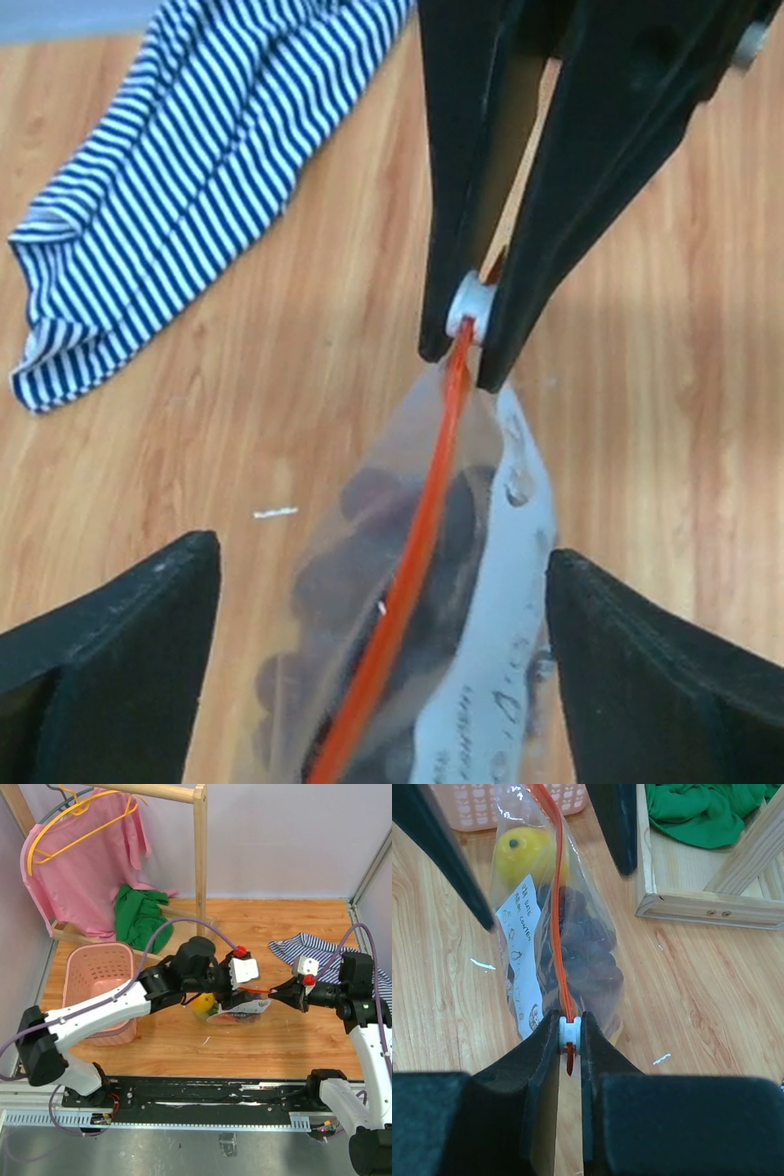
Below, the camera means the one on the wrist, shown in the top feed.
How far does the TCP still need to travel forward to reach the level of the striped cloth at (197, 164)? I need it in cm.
39.1
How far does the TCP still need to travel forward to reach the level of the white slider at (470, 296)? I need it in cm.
5.1
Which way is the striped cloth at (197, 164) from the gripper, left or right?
left
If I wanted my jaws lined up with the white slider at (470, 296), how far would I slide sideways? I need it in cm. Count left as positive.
-1.9
